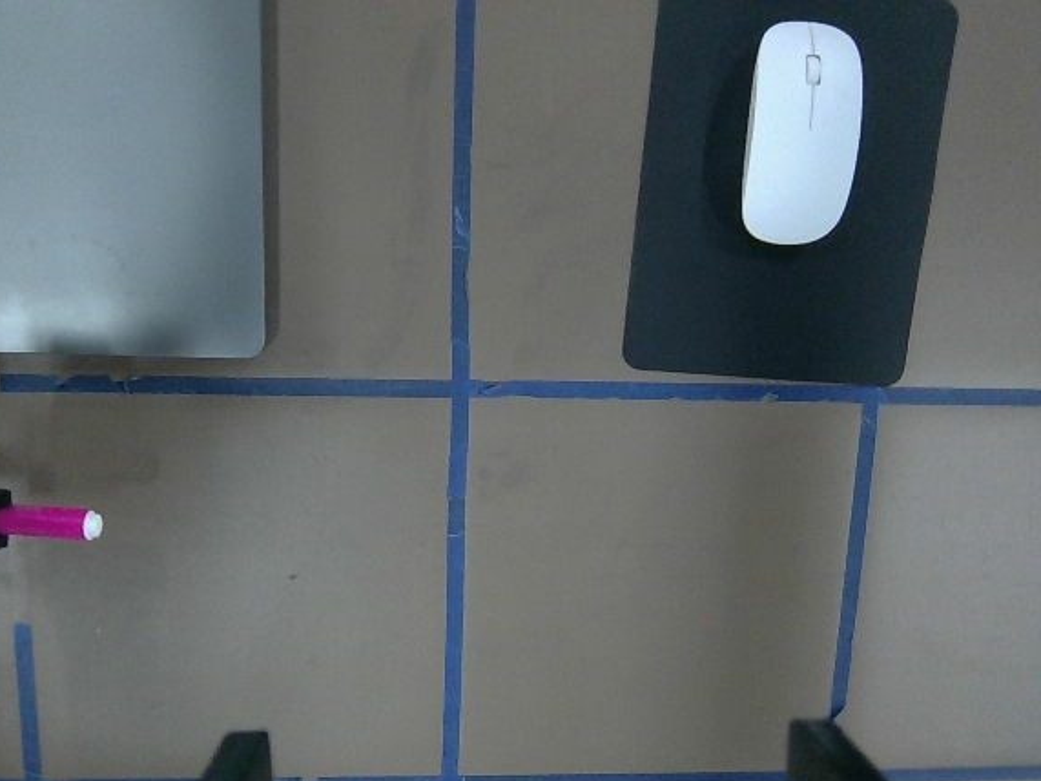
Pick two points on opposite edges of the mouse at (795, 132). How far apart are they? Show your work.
Physical size ~ 6.0 cm
Edges: (749, 127), (859, 140)
Size in the image = sqrt((859 - 749)**2 + (140 - 127)**2) = 111 px
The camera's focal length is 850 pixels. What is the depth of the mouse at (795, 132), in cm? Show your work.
Depth = focal length * physical size / size in the image = 850 * 6.0 / 111 = 45.9 cm
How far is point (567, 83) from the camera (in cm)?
45.0
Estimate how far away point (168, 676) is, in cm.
49.2
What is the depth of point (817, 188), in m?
0.447
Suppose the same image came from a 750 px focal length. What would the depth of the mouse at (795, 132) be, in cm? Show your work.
Depth = focal length * physical size / size in the image = 750 * 6.0 / 111 = 40.5 cm
